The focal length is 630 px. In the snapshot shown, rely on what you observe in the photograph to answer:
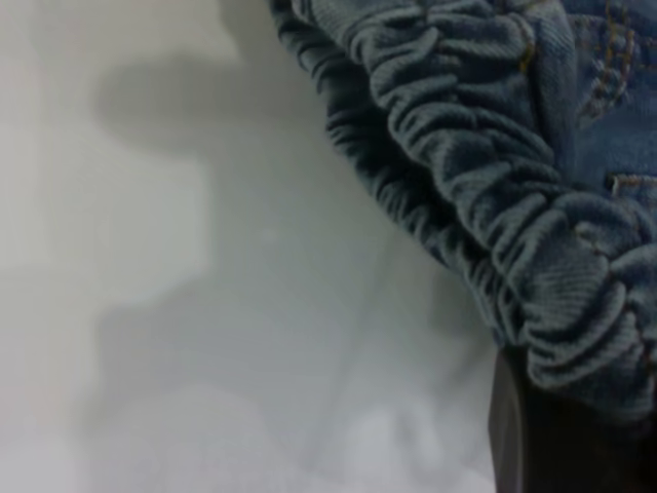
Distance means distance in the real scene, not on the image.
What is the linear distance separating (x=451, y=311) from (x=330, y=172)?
77mm

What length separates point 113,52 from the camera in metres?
0.219

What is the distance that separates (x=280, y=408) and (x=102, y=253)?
91mm

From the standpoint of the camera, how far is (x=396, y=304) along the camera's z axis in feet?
0.832

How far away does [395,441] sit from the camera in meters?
0.263

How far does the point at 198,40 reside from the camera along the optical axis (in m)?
0.223

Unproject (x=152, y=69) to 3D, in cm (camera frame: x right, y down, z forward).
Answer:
(-6.4, -6.5, 22.2)

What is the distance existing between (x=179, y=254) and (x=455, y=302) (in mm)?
112

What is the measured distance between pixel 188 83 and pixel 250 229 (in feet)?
0.186

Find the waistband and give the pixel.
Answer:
(482, 174)

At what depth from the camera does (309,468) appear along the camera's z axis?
0.258m

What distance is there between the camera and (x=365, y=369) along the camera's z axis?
0.256 meters

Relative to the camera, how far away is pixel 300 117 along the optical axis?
0.234 m

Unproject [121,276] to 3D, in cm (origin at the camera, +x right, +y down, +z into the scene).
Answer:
(-7.9, 0.8, 23.3)

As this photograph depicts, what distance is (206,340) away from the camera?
24.2 cm
